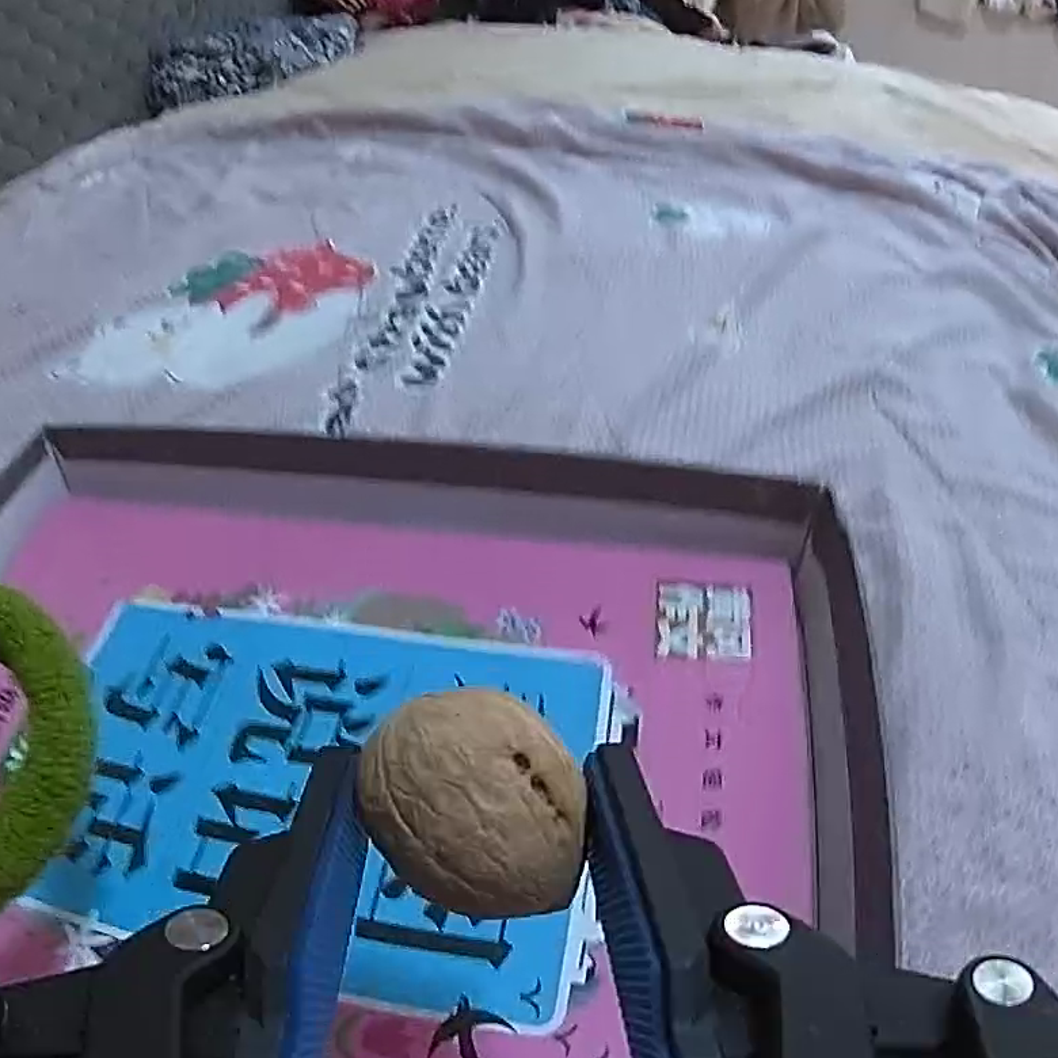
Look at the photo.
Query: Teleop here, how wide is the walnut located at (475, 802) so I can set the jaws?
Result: 31 mm
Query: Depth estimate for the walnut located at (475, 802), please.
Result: 101 mm
